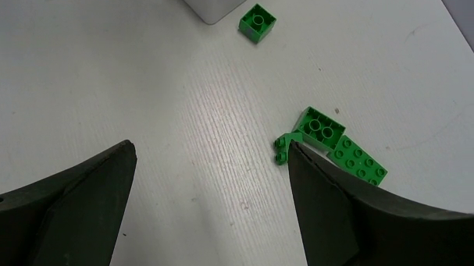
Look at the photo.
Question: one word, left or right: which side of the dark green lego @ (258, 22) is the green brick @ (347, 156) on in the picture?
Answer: Right.

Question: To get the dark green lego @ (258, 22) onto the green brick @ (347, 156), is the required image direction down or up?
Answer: Down.

